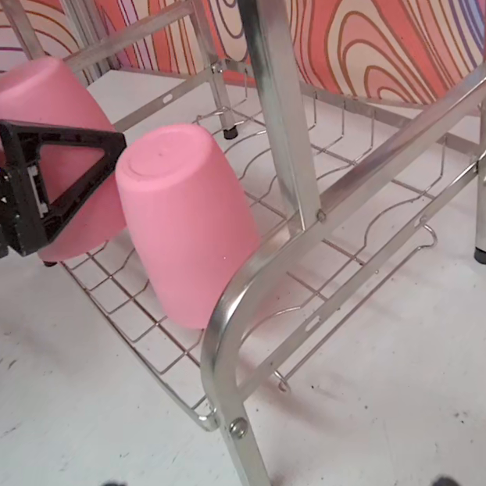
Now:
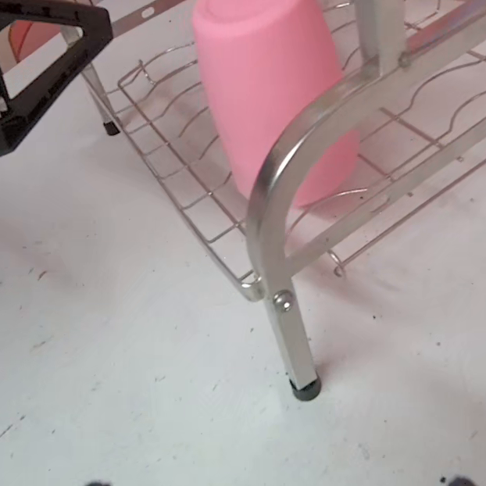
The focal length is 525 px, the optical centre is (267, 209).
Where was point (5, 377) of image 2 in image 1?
out of view
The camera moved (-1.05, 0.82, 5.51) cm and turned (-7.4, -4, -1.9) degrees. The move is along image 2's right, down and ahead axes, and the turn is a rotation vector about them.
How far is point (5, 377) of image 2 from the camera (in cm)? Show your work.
Match in image 1: out of view, so can't triangulate
Estimated depth ~ 33.8 cm
